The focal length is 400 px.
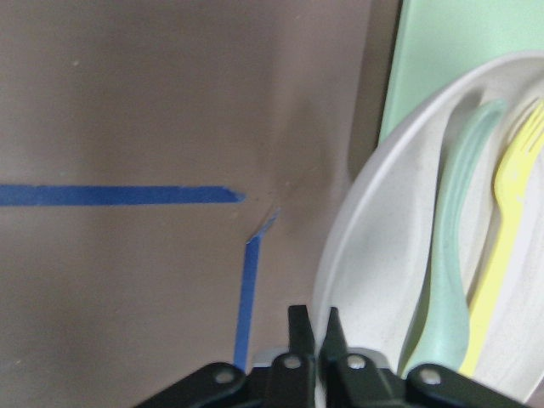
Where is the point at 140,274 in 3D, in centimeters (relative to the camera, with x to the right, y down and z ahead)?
(-7.4, 3.8, 21.3)

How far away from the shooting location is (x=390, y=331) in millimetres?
197

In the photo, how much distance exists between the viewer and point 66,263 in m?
0.195

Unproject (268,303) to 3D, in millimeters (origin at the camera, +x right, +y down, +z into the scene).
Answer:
(-7, 64, 256)

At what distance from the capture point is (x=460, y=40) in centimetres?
27.7

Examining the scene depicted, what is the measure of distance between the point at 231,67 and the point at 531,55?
0.143 metres

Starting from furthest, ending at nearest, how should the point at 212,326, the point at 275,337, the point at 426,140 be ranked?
the point at 275,337
the point at 212,326
the point at 426,140

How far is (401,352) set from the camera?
202 mm

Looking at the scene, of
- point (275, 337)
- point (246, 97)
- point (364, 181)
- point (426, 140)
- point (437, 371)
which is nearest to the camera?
point (437, 371)

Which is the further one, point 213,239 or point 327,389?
point 213,239

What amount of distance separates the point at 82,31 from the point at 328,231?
177 mm

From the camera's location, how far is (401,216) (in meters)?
0.183

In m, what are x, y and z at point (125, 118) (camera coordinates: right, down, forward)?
(-0.074, -0.041, 0.192)

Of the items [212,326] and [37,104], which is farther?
[212,326]

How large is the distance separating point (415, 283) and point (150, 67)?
167mm

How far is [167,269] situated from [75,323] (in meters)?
0.053

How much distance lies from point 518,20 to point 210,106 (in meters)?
0.249

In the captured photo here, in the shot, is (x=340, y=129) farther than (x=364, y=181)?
Yes

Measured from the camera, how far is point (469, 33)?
279 millimetres

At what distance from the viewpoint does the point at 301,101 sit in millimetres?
234

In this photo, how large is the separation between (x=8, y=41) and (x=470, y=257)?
244 millimetres

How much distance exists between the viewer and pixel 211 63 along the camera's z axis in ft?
0.674

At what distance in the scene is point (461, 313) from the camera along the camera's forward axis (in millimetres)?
208
